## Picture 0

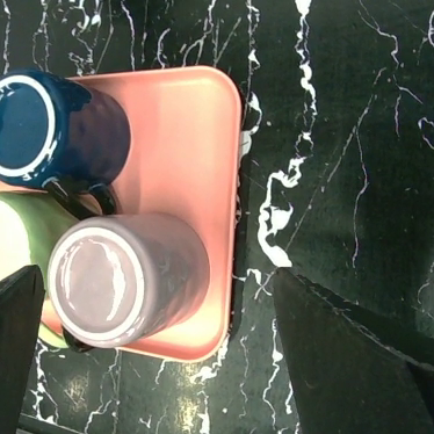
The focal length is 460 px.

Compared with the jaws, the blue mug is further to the left in the image.
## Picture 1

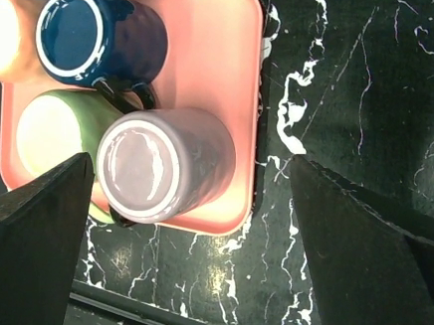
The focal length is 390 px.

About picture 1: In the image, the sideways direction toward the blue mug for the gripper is left.
